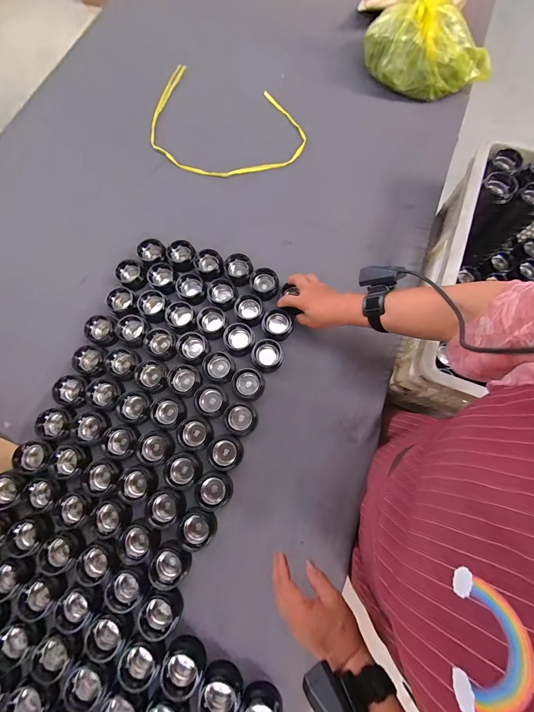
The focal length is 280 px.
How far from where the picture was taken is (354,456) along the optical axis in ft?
1.857

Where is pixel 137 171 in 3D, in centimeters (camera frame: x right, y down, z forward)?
(-33.8, -48.1, 73.5)

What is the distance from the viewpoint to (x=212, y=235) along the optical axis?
861 millimetres

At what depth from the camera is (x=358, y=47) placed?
3.038ft

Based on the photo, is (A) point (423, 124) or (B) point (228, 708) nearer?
(B) point (228, 708)

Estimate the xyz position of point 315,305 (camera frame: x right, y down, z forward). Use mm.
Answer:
(93, -96, 540)

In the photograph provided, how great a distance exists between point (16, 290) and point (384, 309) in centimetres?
87.6

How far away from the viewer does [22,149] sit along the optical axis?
25.12 inches

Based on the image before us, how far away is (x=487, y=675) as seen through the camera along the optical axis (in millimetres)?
147

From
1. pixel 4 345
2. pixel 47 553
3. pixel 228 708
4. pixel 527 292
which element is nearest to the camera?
pixel 527 292

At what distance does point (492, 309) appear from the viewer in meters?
0.316

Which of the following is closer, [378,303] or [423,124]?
[378,303]

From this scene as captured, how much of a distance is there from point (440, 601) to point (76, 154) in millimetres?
994

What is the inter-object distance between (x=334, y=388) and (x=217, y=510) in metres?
0.330

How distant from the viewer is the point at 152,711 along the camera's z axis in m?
0.442

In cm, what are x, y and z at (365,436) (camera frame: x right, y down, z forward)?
(19.5, 15.8, 55.6)

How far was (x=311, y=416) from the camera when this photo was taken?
59.2 cm

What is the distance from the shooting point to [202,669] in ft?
1.498

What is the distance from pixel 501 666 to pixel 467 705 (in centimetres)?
2.8

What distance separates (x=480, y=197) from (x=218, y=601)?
3.089 feet

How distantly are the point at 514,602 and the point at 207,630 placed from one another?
534mm

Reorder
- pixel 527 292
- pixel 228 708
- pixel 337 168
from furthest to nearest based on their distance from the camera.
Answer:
1. pixel 337 168
2. pixel 228 708
3. pixel 527 292

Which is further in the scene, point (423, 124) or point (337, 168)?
point (337, 168)
